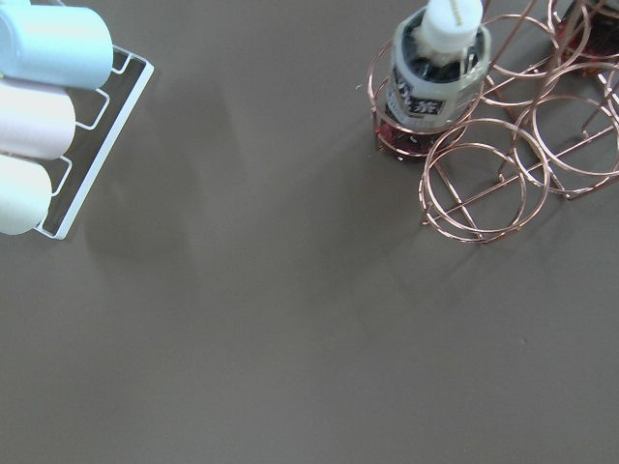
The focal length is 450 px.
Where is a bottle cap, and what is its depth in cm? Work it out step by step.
Pixel: (450, 23)
Opposite edges: (421, 26), (478, 26)
Span in the image = 478 - 421 = 57 px
Real span ≈ 3.1 cm
Distance = focal length * real span / span in the image = 450 * 3.1 / 57 = 24.5 cm
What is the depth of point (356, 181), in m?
0.462
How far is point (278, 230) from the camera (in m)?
0.468
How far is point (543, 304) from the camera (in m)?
0.414
